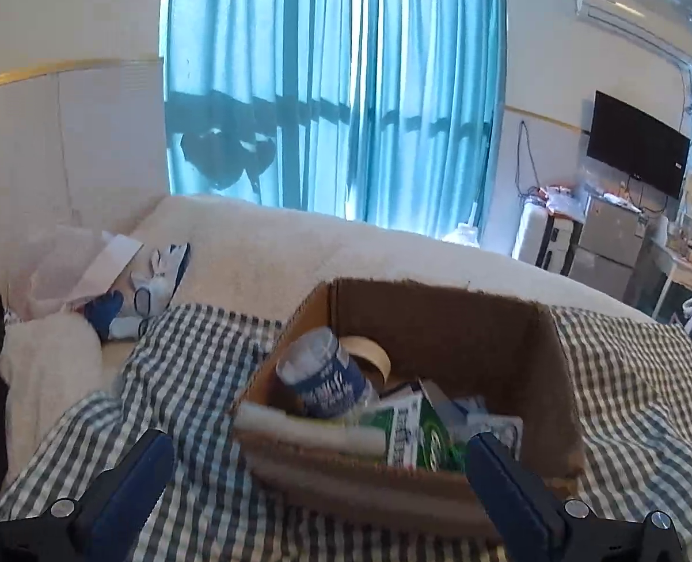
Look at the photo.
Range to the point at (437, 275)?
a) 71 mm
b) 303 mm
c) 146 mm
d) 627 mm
d
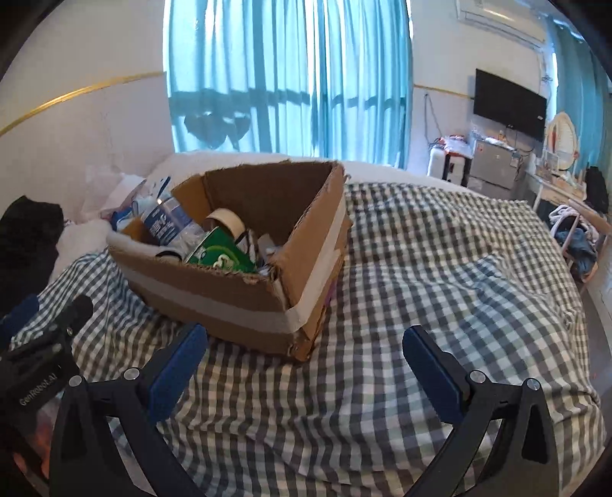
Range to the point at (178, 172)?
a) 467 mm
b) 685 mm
b
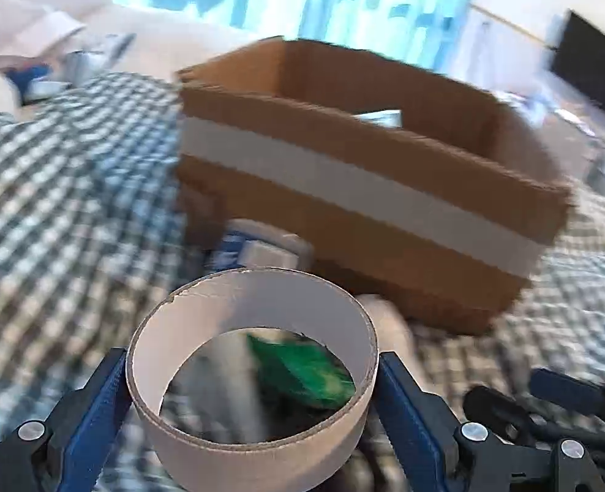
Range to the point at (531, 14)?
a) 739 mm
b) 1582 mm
b
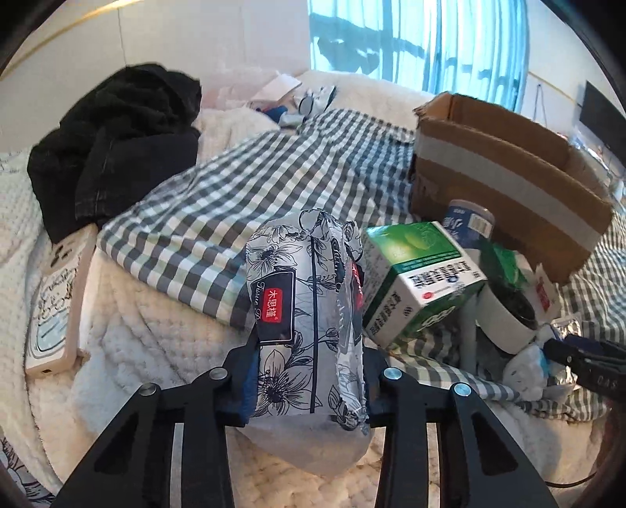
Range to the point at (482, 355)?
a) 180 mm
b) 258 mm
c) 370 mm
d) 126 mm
a
